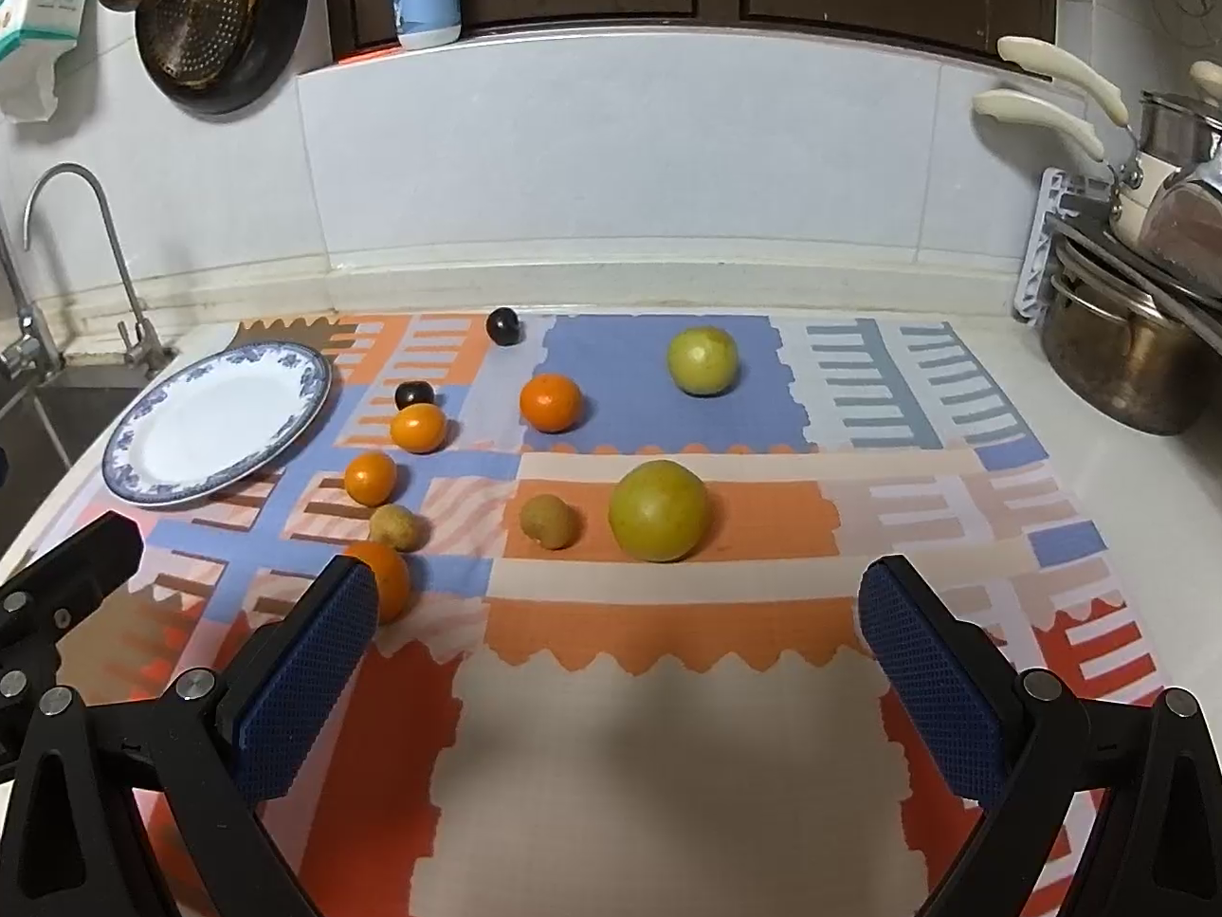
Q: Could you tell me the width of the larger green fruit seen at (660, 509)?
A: Roughly 4.8 cm.
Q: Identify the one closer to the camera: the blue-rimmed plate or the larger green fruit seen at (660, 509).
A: I'd say the larger green fruit.
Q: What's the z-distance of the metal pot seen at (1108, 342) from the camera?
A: Maybe 34.8 cm.
